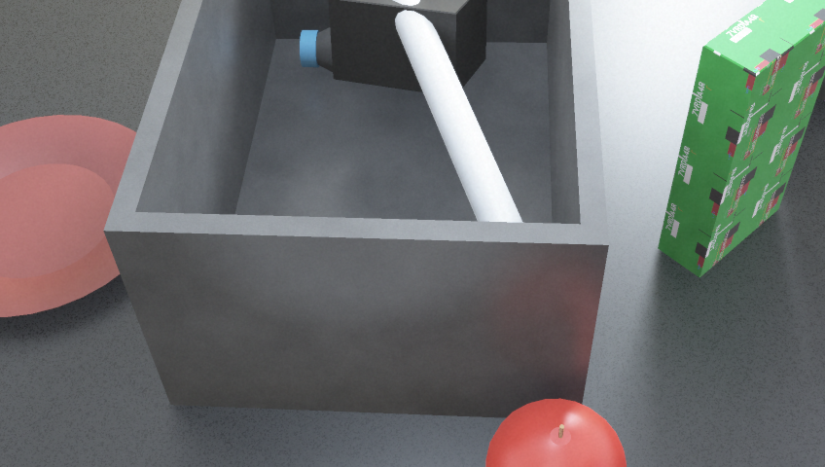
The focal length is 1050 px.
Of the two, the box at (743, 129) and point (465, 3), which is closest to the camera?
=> box at (743, 129)
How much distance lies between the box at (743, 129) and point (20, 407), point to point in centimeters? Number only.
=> 48.4
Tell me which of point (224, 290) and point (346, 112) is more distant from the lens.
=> point (346, 112)
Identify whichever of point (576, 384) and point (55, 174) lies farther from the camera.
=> point (55, 174)
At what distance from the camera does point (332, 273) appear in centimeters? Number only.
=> 56.2
